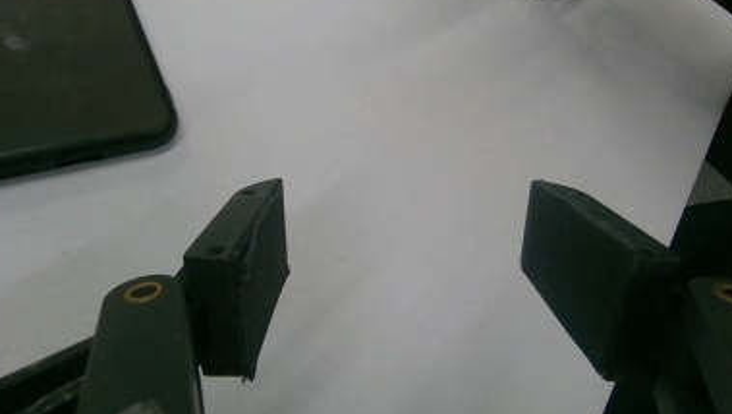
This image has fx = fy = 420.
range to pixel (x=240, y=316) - 73 millimetres
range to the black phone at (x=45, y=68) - 158 millimetres
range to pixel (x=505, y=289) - 187 millimetres
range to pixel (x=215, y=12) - 212 millimetres
